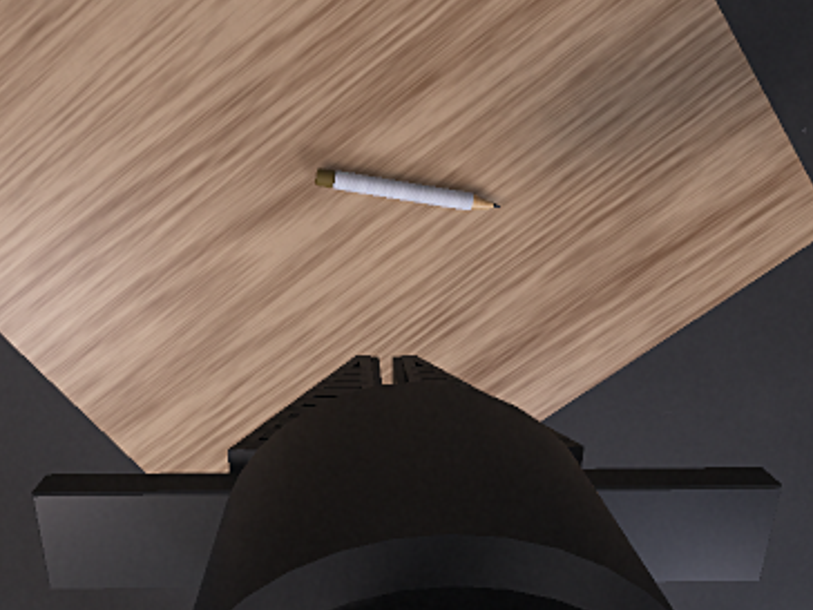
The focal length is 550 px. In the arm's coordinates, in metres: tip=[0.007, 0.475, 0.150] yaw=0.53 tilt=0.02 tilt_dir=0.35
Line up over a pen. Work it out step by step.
Pen: pixel (400, 191)
Where the gripper would land: (364, 259)
Offset right in the picture ≈ 0.017 m
Offset up in the picture ≈ 0.037 m
Picture right, in the arm's axes = (cos(yaw), sin(yaw)) = (cos(0.53), sin(0.53)) = (0.863, 0.506)
Picture up, in the arm's axes = (-sin(yaw), cos(yaw)) = (-0.506, 0.863)
Move = offset right · picture right + offset up · picture up = 0.017 · (0.863, 0.506) + 0.037 · (-0.506, 0.863) = (-0.004, 0.041) m
Goal = tip + move = (0.007, 0.475) + (-0.004, 0.041) = (0.003, 0.516) m
Length of the move = √((-0.004)² + 0.041²) = 0.041 m
Lined up before the move (within 0.02 m)? 0.041 ≥ 0.02, so no
